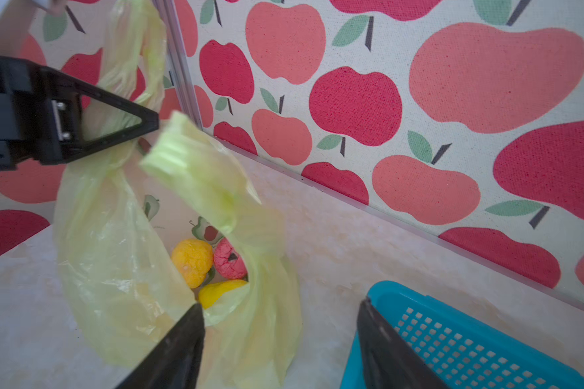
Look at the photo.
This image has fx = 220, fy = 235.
The gap from the gripper tips to the yellow fruit at (x=193, y=254) is around 29 cm.
Looking down the gripper's axis, the fingertips are behind the wrinkled pink fruit at (x=221, y=265) by 20 cm.
Looking down the gripper's axis, the fingertips are behind the turquoise perforated basket at (x=484, y=364) by 8 cm.
With respect to the gripper tips, the lateral displacement of the turquoise perforated basket at (x=484, y=364) is 24 cm to the right.
The TCP must translate sideways to align with the wrinkled pink fruit at (x=221, y=265), by 8 cm to the left.
